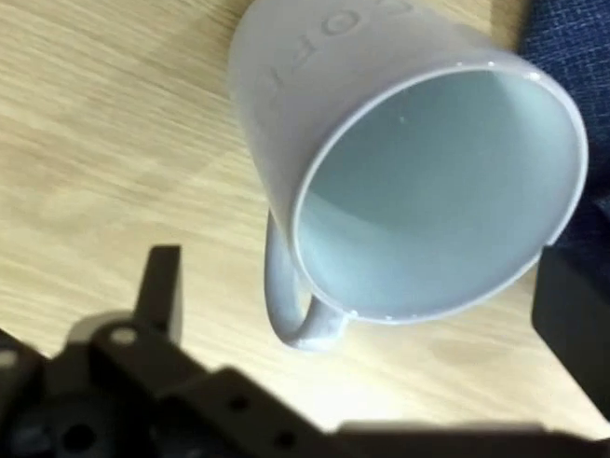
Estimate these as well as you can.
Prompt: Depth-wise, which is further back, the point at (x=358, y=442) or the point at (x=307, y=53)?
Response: point at (x=307, y=53)

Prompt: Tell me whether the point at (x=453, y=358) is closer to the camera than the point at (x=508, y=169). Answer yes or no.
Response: no

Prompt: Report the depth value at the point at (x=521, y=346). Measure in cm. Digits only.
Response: 45.6

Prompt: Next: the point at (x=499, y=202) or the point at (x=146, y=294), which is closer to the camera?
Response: point at (x=146, y=294)

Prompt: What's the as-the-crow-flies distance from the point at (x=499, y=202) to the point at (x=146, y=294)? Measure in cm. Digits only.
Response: 13.7

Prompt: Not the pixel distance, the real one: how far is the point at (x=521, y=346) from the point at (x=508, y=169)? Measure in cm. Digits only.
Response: 25.6

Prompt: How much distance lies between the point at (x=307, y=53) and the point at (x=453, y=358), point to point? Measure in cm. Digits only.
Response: 28.2

